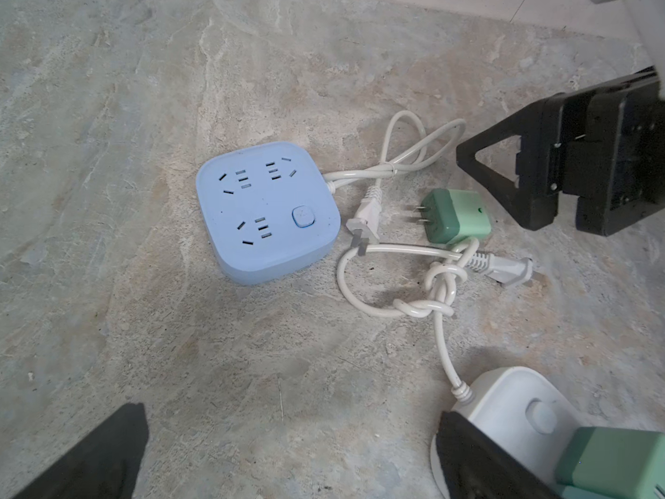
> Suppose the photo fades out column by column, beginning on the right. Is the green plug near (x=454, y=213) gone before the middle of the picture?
yes
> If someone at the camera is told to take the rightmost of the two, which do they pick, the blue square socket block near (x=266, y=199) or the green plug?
the green plug
